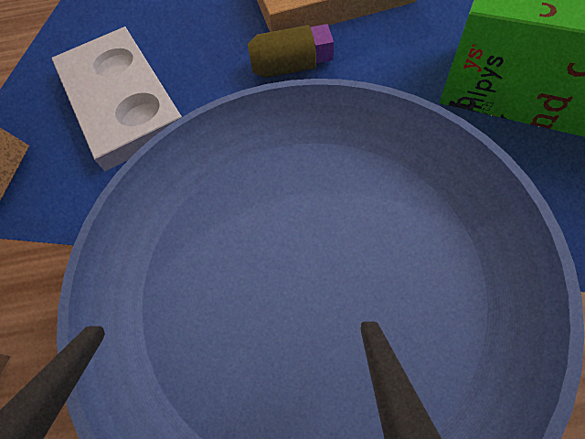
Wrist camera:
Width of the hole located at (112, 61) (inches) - 1.0 inches
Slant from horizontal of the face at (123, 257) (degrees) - 42°
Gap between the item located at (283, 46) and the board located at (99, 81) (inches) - 1.9 inches
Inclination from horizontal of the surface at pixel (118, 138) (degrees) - 0°
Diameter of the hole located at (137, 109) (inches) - 1.0 inches
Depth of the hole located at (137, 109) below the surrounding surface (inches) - 0.3 inches
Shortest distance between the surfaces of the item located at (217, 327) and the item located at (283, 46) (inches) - 1.2 inches
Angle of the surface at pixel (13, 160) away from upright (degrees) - 22°
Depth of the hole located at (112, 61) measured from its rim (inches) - 0.2 inches
